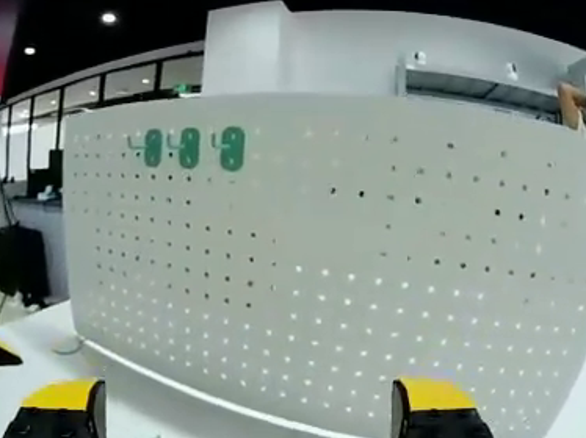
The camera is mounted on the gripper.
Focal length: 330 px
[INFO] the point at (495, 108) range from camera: 2.255 m
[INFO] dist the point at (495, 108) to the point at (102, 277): 2.874 m
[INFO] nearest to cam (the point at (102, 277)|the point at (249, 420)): The point at (249, 420)
